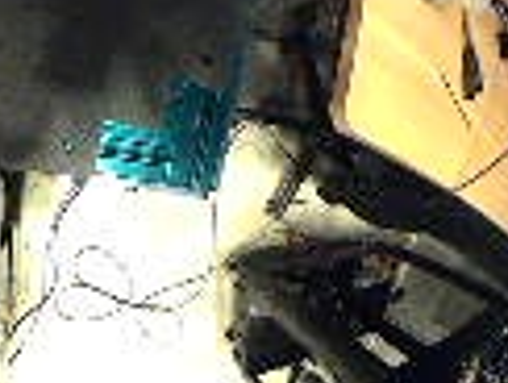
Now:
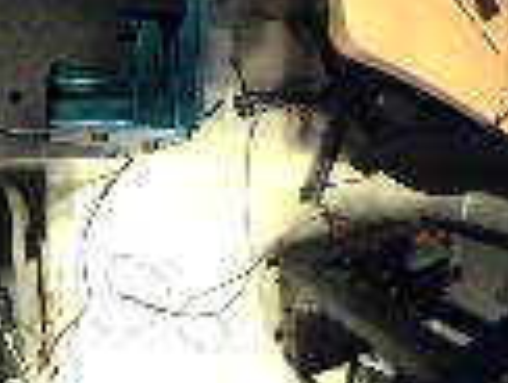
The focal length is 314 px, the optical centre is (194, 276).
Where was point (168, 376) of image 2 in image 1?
[123, 365]
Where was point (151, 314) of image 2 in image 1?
[114, 304]
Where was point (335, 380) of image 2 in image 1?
[278, 381]
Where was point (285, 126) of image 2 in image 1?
[258, 141]
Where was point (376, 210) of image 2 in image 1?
[333, 230]
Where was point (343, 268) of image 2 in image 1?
[296, 280]
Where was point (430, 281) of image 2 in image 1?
[374, 299]
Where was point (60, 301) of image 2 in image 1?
[26, 285]
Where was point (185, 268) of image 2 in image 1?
[148, 264]
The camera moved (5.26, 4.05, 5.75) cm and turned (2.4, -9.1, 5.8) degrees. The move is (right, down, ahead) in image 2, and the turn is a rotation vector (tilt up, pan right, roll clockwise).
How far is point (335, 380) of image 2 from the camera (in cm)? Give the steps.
In image 1: (278, 381)
Lens distortion: too large to triangulate
Estimated depth ≈ 150.1 cm
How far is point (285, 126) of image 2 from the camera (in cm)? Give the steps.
In image 1: (258, 141)
Lens distortion: too large to triangulate
Estimated depth ≈ 103.0 cm
